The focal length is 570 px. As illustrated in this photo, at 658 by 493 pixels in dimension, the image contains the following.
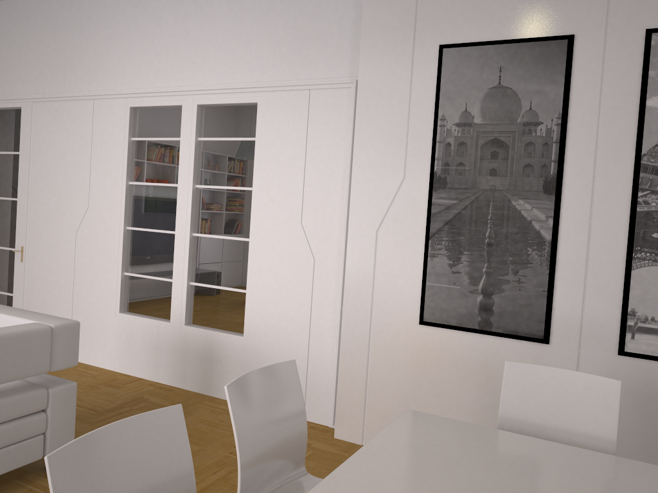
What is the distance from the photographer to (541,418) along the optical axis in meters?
2.48

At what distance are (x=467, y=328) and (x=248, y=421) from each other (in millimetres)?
1840

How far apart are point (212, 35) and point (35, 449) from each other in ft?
10.6

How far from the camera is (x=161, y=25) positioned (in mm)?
4865

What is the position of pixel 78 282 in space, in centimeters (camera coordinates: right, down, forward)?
(-235, 45, 534)

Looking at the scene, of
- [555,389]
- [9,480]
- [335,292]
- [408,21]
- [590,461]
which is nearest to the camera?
[590,461]

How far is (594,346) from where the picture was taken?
320 cm

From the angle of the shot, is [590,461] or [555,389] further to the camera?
[555,389]

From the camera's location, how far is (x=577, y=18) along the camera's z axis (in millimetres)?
3231

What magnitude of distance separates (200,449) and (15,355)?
4.26 feet

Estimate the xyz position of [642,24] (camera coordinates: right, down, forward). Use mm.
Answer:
(1696, -1141, 3085)

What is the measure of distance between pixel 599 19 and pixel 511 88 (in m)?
0.58

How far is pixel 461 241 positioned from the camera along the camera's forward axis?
3.52 metres

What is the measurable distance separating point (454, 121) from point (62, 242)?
3.91 metres

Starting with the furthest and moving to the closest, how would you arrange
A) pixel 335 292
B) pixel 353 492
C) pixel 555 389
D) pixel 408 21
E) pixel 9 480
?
1. pixel 335 292
2. pixel 408 21
3. pixel 9 480
4. pixel 555 389
5. pixel 353 492

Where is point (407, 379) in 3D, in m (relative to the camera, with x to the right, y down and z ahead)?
(0.51, 0.94, 3.70)

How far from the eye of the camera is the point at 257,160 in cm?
442

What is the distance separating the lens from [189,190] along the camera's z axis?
473 centimetres

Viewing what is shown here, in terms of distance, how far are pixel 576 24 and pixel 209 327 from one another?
342cm

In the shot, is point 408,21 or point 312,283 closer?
point 408,21

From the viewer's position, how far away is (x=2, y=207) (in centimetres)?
656

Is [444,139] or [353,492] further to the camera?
[444,139]

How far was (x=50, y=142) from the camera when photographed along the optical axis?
18.1 feet
